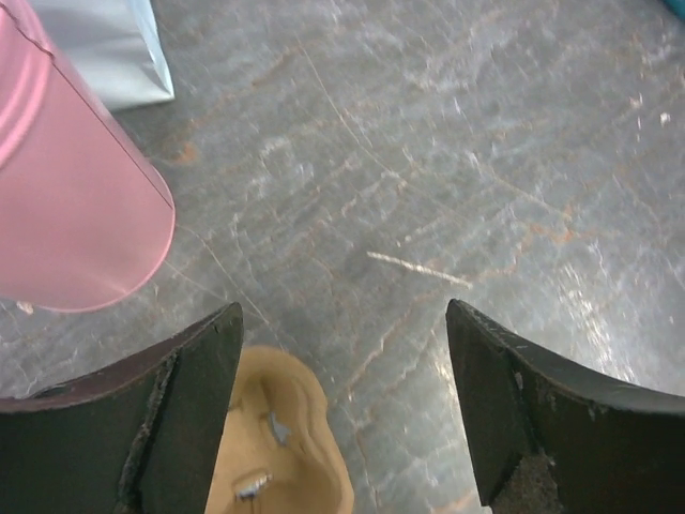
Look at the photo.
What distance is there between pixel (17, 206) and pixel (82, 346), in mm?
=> 129 millimeters
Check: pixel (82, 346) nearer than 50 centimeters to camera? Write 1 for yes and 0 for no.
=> 1
